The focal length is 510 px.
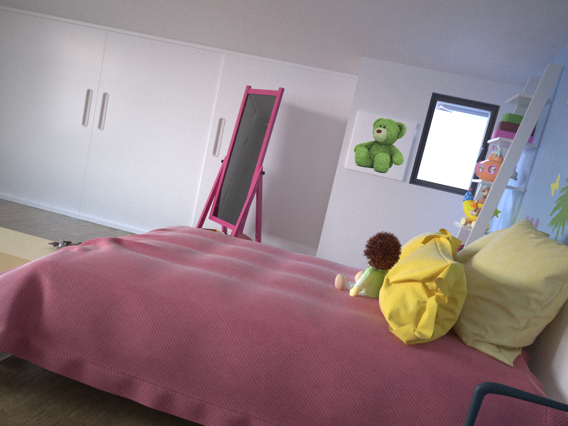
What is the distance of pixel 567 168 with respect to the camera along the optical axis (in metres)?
2.50

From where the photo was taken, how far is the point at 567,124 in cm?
267

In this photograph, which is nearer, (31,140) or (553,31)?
(553,31)

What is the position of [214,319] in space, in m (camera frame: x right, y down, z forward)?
(-0.25, 0.37, 1.78)

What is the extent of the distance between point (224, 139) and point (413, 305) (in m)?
2.99

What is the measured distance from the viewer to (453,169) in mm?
3889

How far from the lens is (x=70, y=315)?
5.88ft

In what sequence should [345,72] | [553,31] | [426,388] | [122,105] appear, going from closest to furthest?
[426,388], [553,31], [345,72], [122,105]

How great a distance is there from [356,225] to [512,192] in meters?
1.15

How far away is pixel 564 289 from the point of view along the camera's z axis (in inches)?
70.0

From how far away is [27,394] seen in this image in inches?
69.9

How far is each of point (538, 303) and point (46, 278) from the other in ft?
5.87

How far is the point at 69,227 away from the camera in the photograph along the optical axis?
442 cm

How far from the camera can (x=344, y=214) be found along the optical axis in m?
4.01

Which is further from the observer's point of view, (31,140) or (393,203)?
(31,140)

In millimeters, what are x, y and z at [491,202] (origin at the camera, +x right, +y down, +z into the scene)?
(1261, -62, 3109)

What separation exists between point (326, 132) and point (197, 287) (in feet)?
8.86

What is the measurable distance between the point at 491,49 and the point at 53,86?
3.78m

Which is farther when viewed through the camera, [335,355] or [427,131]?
[427,131]

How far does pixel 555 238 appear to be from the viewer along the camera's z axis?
7.93ft

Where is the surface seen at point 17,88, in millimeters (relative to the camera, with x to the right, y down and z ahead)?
(-2507, -1168, 4880)

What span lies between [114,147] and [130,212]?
609 mm

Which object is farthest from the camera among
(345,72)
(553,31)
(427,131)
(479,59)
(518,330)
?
(345,72)
